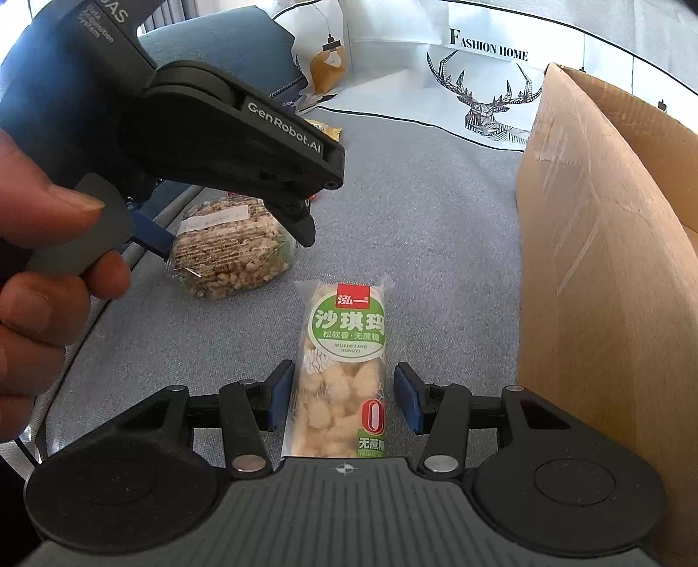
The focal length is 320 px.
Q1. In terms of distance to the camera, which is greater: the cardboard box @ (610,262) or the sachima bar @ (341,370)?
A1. The sachima bar

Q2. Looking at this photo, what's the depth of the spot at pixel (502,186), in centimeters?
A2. 27.0 cm

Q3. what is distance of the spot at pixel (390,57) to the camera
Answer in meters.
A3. 0.407 m

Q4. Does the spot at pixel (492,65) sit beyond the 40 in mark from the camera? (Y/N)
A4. N

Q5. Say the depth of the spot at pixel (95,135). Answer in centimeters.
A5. 7.6 cm

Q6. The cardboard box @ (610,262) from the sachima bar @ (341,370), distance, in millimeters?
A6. 107 mm

